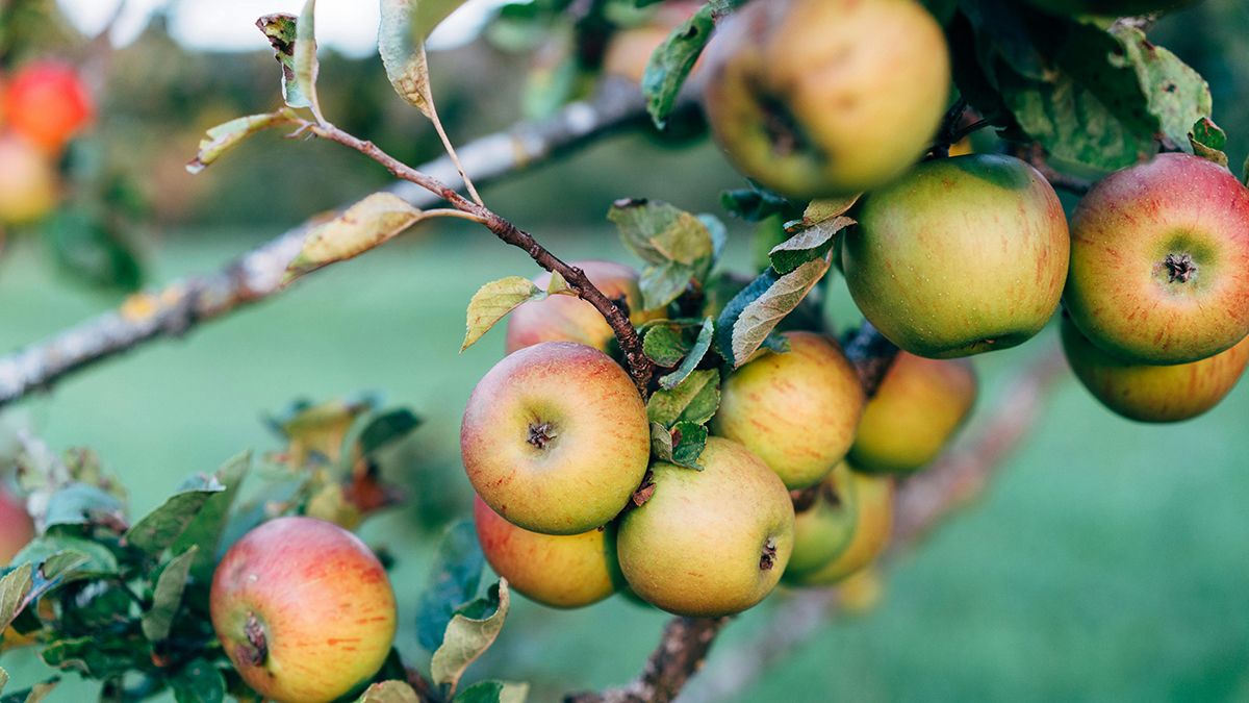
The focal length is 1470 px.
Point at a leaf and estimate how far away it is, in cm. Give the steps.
Position in the image: (354, 232)
Opposite edges: (286, 268), (408, 204)
Size in the image = √((408 - 286)² + (268 - 204)²) = 138 px
Real size ≈ 4.2 cm
Distance = focal length × real size / size in the image = 1470 × 4.2 / 138 = 44.7 cm
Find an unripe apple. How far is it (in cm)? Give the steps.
Position in the image: (960, 256)
Opposite edges: (849, 286), (1064, 224)
Size in the image = √((1064 - 849)² + (286 - 224)²) = 224 px
Real size ≈ 7.4 cm
Distance = focal length × real size / size in the image = 1470 × 7.4 / 224 = 48.6 cm
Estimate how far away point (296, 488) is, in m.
0.639
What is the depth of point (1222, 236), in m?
0.504
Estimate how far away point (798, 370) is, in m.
0.539
